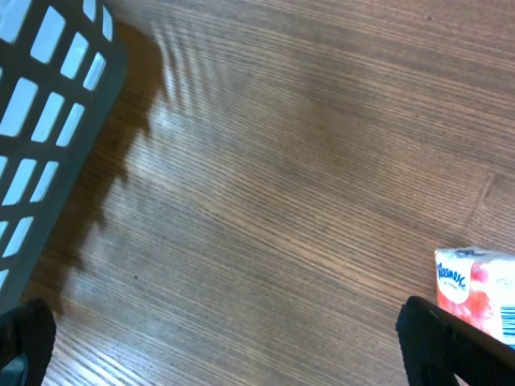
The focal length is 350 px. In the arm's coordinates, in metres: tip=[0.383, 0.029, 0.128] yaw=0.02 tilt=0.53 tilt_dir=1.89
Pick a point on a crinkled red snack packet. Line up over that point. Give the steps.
Crinkled red snack packet: pixel (493, 283)
Spot straight below the gripper: (261, 255)
Gap right in the image ≈ 0.113 m
Gap up in the image ≈ -0.003 m
Image right, in the arm's axes = (cos(yaw), sin(yaw)) = (cos(0.02), sin(0.02)) = (1.000, 0.020)
Image up, in the arm's axes = (-sin(yaw), cos(yaw)) = (-0.020, 1.000)
Move = gap right * image right + gap up * image up = 0.113 * (1.000, 0.020) + (-0.003) * (-0.020, 1.000) = (0.113, -0.001) m
Target = tip + move = (0.383, 0.029) + (0.113, -0.001) = (0.496, 0.028) m
Length of the move = sqrt(0.113^2 + (-0.001)^2) = 0.113 m
Lined up before moving (within 0.02 m)? 0.113 >= 0.02, so no
